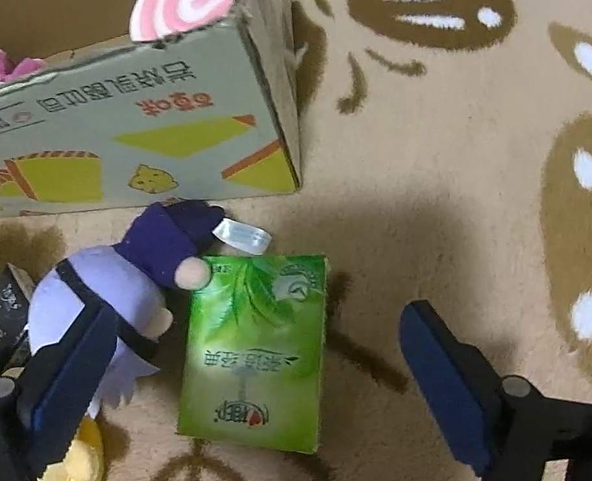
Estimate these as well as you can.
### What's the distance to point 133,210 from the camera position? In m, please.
0.200 m, roughly.

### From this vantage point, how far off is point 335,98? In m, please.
It's about 0.204 m away.

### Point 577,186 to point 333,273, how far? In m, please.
0.133 m

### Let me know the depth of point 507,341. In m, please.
I'd estimate 0.152 m.

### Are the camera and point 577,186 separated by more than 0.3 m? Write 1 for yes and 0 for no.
0

